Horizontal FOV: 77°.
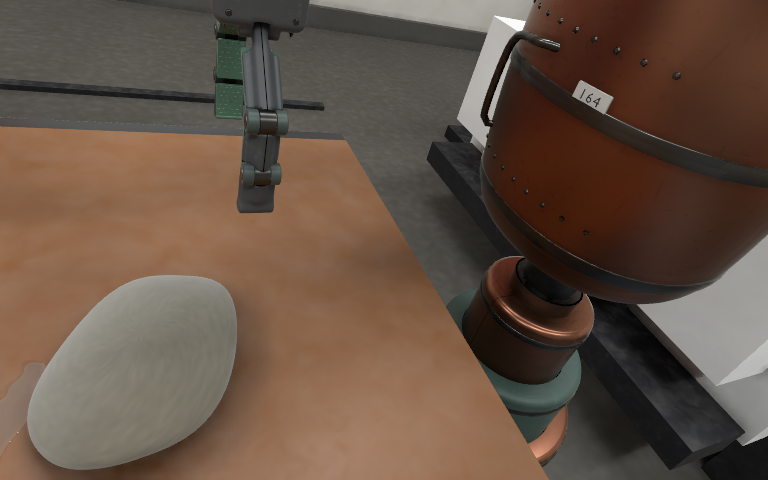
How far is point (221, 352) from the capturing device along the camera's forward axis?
0.43 m

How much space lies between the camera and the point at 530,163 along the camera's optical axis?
61.2cm

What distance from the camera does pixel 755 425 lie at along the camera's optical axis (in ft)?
4.24

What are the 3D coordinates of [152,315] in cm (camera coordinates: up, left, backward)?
(-6.8, 20.9, -43.3)

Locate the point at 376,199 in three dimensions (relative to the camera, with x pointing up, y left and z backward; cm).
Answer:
(6.5, 1.2, -76.6)

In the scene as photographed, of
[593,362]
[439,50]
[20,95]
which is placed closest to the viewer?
[593,362]

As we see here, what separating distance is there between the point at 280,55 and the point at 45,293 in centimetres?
340.5

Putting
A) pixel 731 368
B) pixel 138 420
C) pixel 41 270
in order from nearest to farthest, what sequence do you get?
1. pixel 138 420
2. pixel 41 270
3. pixel 731 368

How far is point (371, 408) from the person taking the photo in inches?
18.62

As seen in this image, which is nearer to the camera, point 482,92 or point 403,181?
point 482,92

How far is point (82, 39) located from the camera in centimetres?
294.9

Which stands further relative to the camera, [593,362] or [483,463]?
[593,362]

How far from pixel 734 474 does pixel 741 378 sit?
483 mm

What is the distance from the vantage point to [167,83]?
2.77m

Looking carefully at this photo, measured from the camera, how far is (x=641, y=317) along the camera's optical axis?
158.5 centimetres

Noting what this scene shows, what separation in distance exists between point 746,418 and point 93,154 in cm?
165.3

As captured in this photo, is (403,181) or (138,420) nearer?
(138,420)

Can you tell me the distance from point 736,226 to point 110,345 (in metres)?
0.64

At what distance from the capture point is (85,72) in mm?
2638

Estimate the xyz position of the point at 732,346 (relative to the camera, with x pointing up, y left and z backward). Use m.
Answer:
(-0.254, -0.833, -1.149)

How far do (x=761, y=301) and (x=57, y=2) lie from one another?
4.20 m

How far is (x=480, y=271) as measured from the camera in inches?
83.30

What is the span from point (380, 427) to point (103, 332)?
0.26 m
